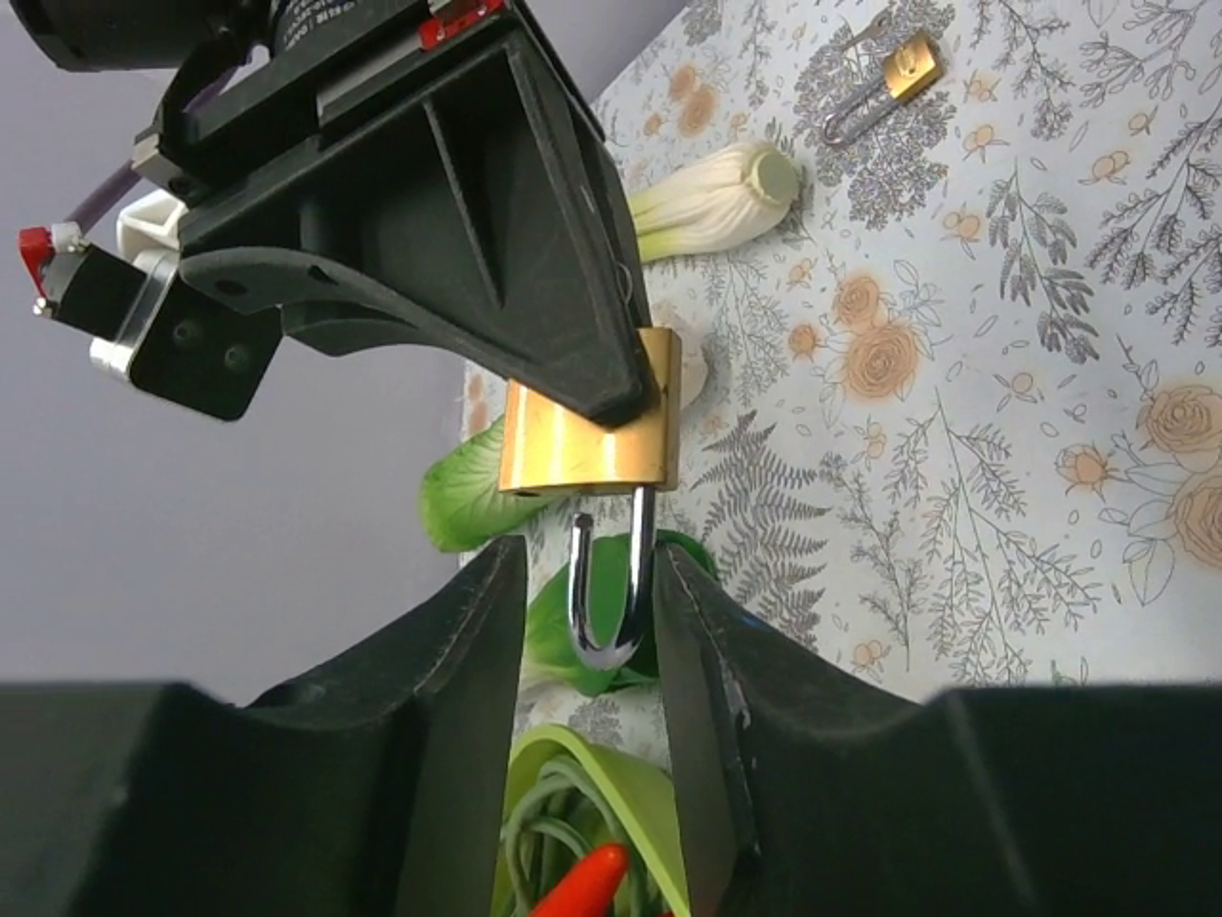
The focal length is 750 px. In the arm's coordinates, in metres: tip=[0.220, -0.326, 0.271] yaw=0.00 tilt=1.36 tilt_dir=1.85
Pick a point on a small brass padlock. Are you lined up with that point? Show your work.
Small brass padlock: pixel (558, 449)
Where the gripper would land, going straight down: (1092, 644)
Offset right in the image: about 0.005 m, after correcting for the viewing angle (in raw pixels, the point is left of the landing spot)
Offset up in the image: about 0.018 m
Image right, in the arm's axes = (cos(yaw), sin(yaw)) = (cos(0.00), sin(0.00)) = (1.000, 0.000)
Image up, in the arm's axes = (-sin(yaw), cos(yaw)) = (0.000, 1.000)
Move = offset right * image right + offset up * image up = 0.005 * (1.000, 0.000) + 0.018 * (0.000, 1.000) = (0.005, 0.018) m
New position = tip + move = (0.220, -0.326) + (0.005, 0.018) = (0.225, -0.308) m
Distance to move = sqrt(0.005^2 + 0.018^2) = 0.019 m
Lined up (within 0.02 m)? 0.019 < 0.02, so yes
